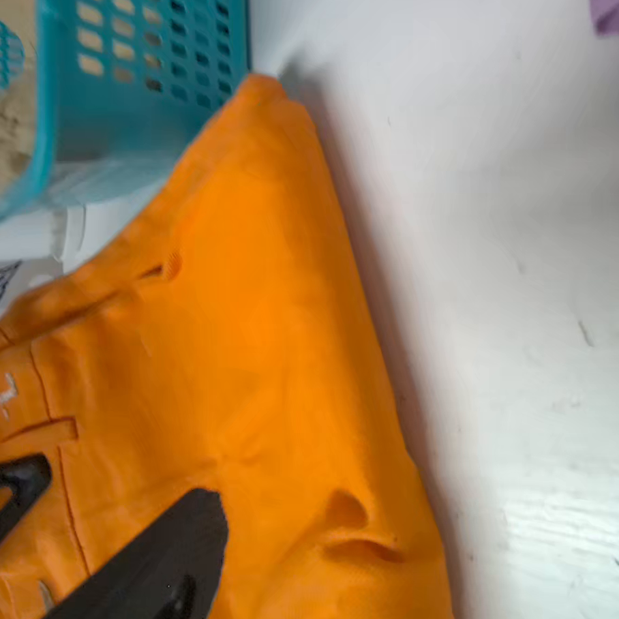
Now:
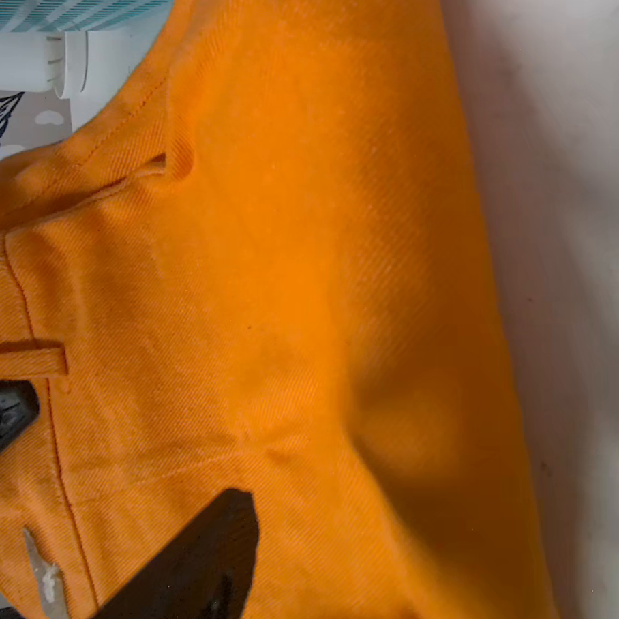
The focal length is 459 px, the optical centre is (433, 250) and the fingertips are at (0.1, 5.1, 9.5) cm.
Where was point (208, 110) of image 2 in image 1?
[198, 229]
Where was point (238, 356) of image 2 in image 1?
[215, 399]
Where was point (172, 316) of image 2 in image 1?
[160, 382]
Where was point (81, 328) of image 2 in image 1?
[88, 401]
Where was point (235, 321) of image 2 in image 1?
[211, 374]
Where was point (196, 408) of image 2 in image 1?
[183, 446]
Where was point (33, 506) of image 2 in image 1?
[48, 558]
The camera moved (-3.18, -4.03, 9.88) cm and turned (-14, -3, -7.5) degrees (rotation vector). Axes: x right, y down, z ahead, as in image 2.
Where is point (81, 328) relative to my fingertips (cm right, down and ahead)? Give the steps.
Same point in image 1: (88, 401)
Lens distortion: small, but non-square pixels can throw off triangulation
Estimated depth ~ 18.2 cm
Right of the camera ~ -14.0 cm
Down from the camera ~ 2.9 cm
From the fingertips = (right, down, depth) - fingertips = (-14.0, 2.9, 18.2) - (0.1, 5.1, 9.5) = (-14.1, -2.2, 8.7) cm
Would closing now pinch that exact spot? no
